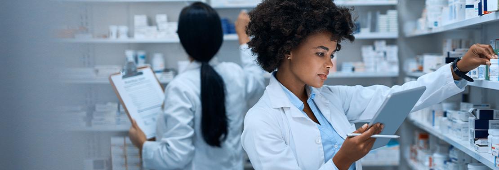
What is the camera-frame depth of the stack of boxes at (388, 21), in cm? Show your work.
Edge pixels: (388, 9), (388, 32)
True span across the view ~ 19.5 cm
Span in the image = 32 - 9 = 23 px
Focal length ~ 440 px
Distance from the camera = focal length * true span / span in the image = 440 * 19.5 / 23 = 373.0 cm
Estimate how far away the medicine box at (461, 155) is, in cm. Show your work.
Edge pixels: (449, 149), (471, 161)
True span across the view ~ 14.0 cm
Span in the image = sqrt((471 - 449)**2 + (161 - 149)**2) = 25 px
Distance from the camera = focal length * true span / span in the image = 440 * 14.0 / 25 = 246.4 cm
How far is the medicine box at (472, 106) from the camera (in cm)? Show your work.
Edge pixels: (460, 106), (490, 106)
True span across the view ~ 15.2 cm
Span in the image = 490 - 460 = 30 px
Distance from the camera = focal length * true span / span in the image = 440 * 15.2 / 30 = 222.9 cm
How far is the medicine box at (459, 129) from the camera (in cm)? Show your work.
Edge pixels: (460, 120), (460, 139)
True span across the view ~ 9.5 cm
Span in the image = 139 - 120 = 19 px
Distance from the camera = focal length * true span / span in the image = 440 * 9.5 / 19 = 220.0 cm
